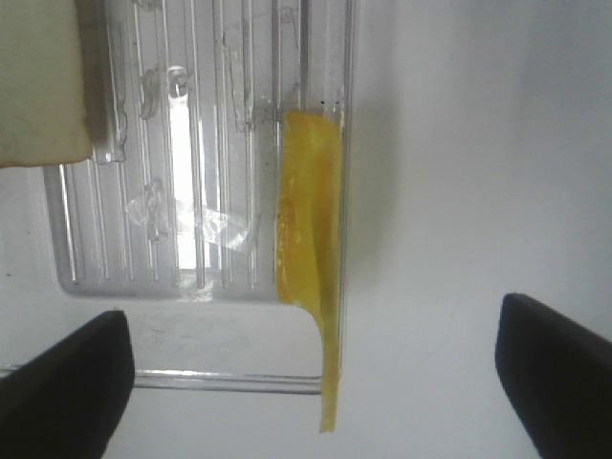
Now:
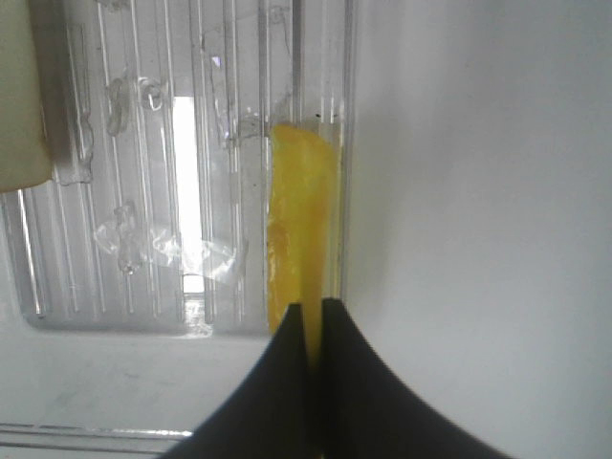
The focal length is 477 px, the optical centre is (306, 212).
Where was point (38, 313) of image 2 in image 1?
[74, 279]
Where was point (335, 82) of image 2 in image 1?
[338, 73]
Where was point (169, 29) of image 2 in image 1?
[195, 27]
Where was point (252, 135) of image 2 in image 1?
[266, 120]
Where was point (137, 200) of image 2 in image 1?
[164, 177]
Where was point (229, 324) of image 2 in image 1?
[244, 290]
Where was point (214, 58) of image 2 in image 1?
[233, 52]
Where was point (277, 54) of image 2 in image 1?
[288, 48]
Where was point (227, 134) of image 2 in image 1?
[243, 119]
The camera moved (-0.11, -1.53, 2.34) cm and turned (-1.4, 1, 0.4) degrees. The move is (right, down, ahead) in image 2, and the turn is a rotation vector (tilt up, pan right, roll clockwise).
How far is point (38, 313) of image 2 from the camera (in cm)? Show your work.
In image 1: (74, 279)
Lens distortion: small
Without the rotation = (74, 279) rotated by (1.4, -1, -0.4) degrees = (65, 269)
Disparity in y = 269 - 313 = -44 px
Pixels from centre = 269 - 212 = 57 px
Depth = (focal length × move down - pixels from centre × move ahead) / disparity = (477 × (-1.53) - 57 × 2.34) / (-44) = (-729.81 - 133.38) / (-44) = -863.19 / (-44) = 19.6 cm
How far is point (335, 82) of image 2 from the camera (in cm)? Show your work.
In image 1: (338, 73)
Lens distortion: small
Without the rotation = (338, 73) rotated by (1.4, -1, -0.4) degrees = (329, 60)
Disparity in y = 60 - 82 = -22 px
Pixels from centre = 60 - 212 = -152 px
Depth = (focal length × move down - pixels from centre × move ahead) / disparity = (477 × (-1.53) - (-152) × 2.34) / (-22) = (-729.81 - (-355.68)) / (-22) = -374.13 / (-22) = 17.0 cm
